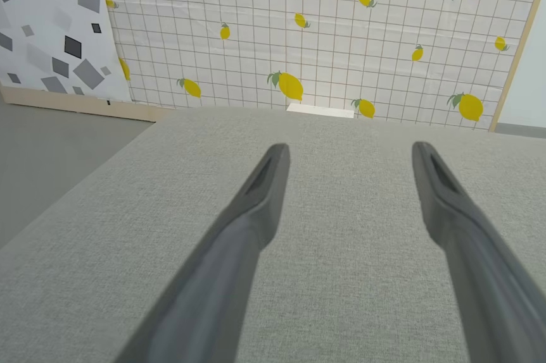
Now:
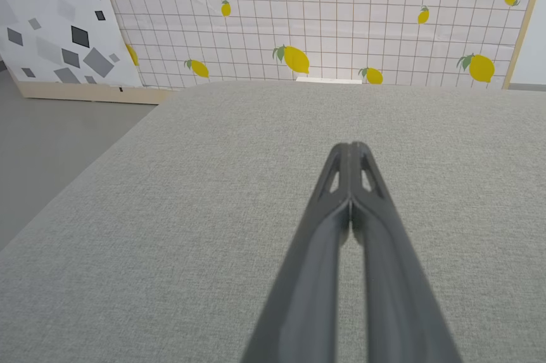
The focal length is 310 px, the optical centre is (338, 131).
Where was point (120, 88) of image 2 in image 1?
[107, 101]
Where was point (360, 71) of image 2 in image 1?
[353, 101]
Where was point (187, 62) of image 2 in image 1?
[180, 80]
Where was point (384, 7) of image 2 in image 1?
[380, 42]
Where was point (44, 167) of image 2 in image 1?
[19, 177]
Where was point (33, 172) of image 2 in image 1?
[7, 182]
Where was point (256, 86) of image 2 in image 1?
[252, 114]
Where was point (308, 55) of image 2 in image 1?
[302, 83]
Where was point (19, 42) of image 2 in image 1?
[9, 47]
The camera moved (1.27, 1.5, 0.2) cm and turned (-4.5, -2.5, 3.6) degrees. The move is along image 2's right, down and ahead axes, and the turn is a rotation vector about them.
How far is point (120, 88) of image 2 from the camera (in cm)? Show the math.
In image 1: (107, 101)
Lens distortion: small
Corrected for the turn = (107, 101) rotated by (4.5, 2.5, -3.6) degrees = (123, 91)
Parallax in x = 123 - 120 = 3 px, too small to triangulate
Estimated depth ≈ 110.0 cm
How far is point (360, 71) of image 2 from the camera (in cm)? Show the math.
In image 1: (353, 101)
Lens distortion: small
Corrected for the turn = (353, 101) rotated by (4.5, 2.5, -3.6) degrees = (364, 75)
Parallax in x = 364 - 360 = 4 px, too small to triangulate
Estimated depth ≈ 99.6 cm
